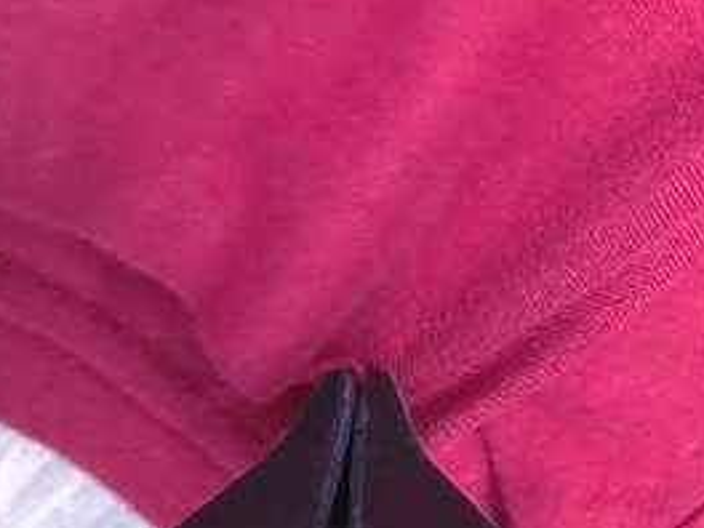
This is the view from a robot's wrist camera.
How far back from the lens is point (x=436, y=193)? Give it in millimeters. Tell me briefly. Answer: It's about 137 mm away.
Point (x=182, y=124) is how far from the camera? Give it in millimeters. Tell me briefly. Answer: 130 mm, roughly.
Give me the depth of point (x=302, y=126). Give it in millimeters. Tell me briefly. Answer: I'd estimate 131 mm.
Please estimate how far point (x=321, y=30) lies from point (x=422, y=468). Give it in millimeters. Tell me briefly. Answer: Close to 54 mm.
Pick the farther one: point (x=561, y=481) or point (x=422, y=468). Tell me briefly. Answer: Point (x=561, y=481) is more distant.
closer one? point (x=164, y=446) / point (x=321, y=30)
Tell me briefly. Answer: That would be point (x=321, y=30).
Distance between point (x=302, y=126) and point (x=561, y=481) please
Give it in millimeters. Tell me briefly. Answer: Around 71 mm, point to point.
